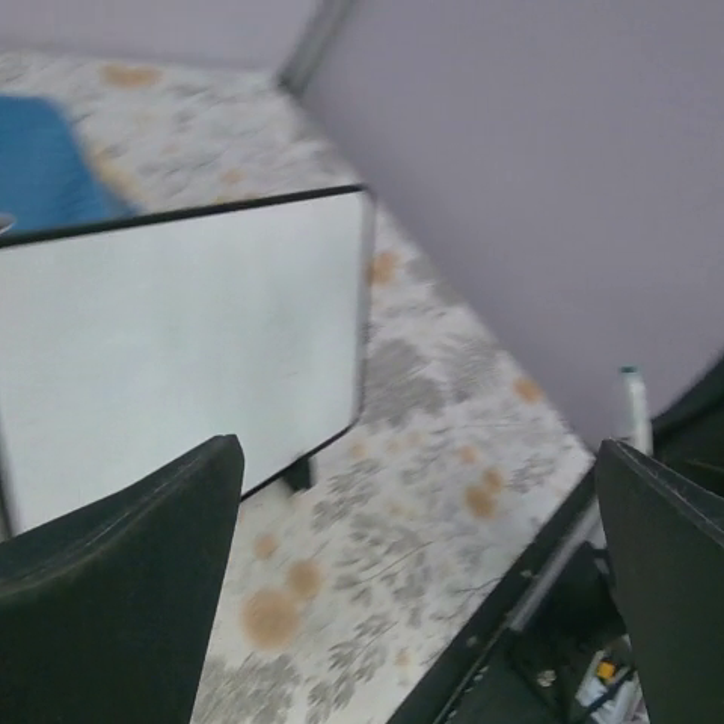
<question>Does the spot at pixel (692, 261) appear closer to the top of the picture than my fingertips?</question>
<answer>yes</answer>
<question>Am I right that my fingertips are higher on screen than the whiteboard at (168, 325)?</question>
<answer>no</answer>
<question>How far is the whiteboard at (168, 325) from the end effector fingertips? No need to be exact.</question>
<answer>roughly 26 cm</answer>
